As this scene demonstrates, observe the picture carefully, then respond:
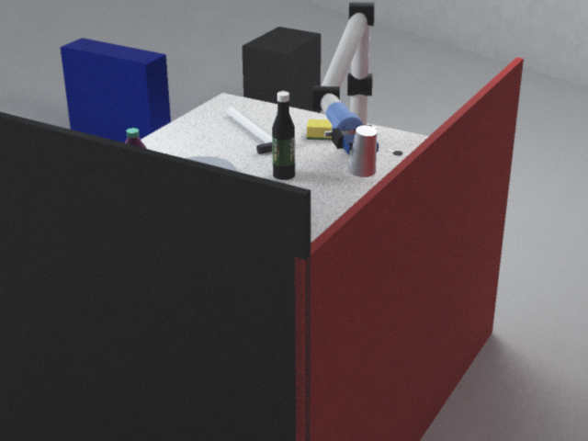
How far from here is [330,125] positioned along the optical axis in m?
2.75

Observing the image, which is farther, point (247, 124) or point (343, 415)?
point (247, 124)

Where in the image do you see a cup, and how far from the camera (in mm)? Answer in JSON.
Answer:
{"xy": [364, 152], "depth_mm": 2175}

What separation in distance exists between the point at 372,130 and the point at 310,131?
1.951 ft

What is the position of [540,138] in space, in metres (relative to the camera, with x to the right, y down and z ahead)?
(1.097, -0.366, 4.272)

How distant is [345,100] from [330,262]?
3.02 metres

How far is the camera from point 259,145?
8.748ft

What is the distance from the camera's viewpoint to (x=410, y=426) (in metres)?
2.44

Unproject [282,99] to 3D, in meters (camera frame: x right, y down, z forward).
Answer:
(-0.029, -0.307, 2.443)

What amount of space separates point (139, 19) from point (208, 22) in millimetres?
431

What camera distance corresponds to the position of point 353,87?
8.562 ft

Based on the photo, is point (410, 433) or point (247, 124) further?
point (247, 124)

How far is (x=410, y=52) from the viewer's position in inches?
208.61

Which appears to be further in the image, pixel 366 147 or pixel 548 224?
pixel 548 224

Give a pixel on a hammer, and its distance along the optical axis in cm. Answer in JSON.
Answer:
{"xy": [254, 130], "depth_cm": 277.7}

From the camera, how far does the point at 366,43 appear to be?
8.463 ft

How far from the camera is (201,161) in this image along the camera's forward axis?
8.567 feet

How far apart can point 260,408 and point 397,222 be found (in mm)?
476

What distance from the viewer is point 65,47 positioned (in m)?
4.16
